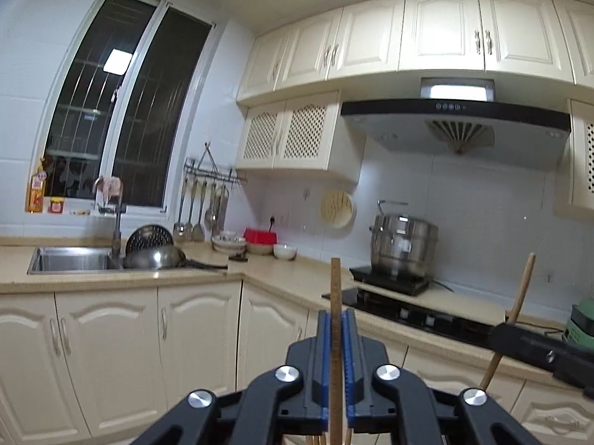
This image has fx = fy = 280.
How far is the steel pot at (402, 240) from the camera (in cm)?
115.9
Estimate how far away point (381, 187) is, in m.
1.503
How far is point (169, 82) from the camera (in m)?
1.244
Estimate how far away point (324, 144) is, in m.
1.325
